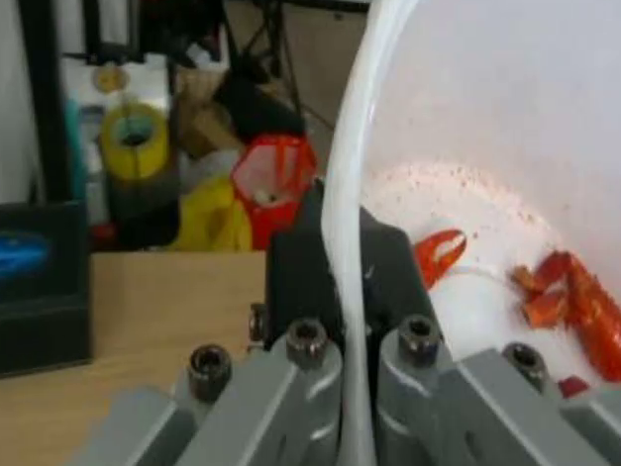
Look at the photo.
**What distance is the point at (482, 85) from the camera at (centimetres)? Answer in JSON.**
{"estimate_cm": 21.5}

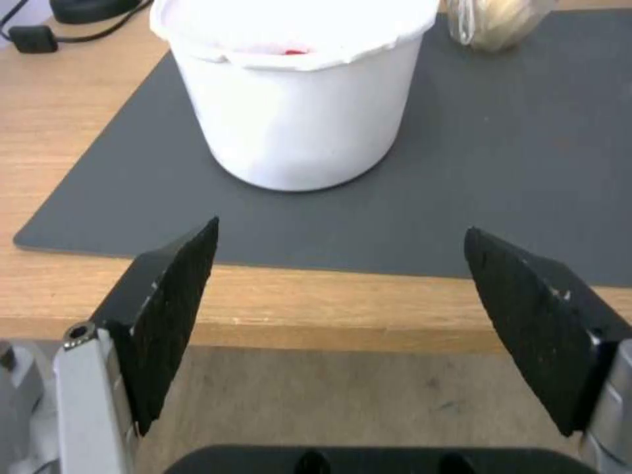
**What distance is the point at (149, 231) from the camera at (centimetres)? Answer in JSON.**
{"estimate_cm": 24.9}

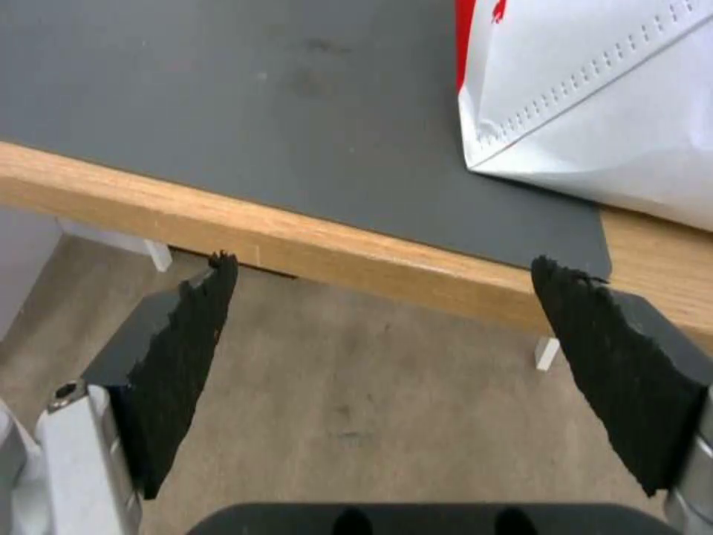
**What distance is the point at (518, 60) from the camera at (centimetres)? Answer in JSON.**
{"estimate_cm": 20.7}

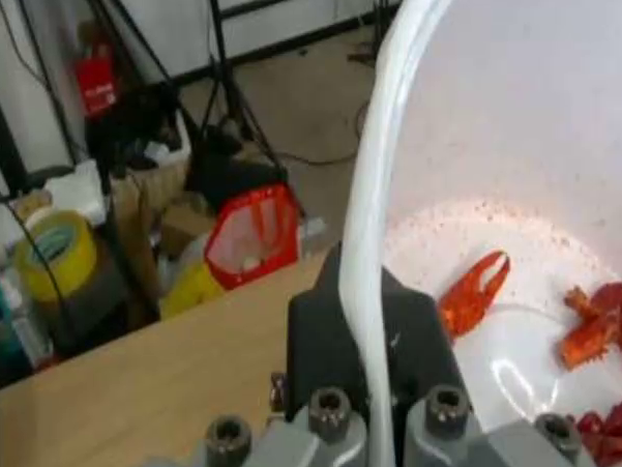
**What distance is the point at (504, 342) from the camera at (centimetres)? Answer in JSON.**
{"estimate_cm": 21.3}

